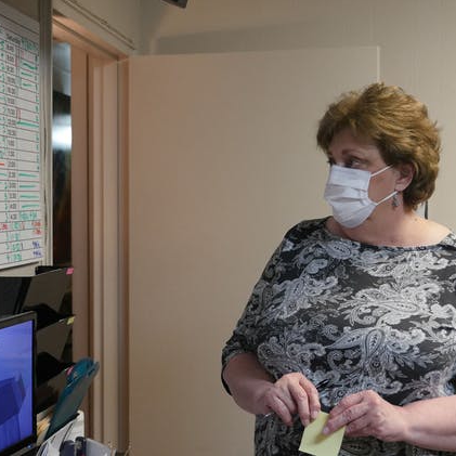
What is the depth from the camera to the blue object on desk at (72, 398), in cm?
158.4
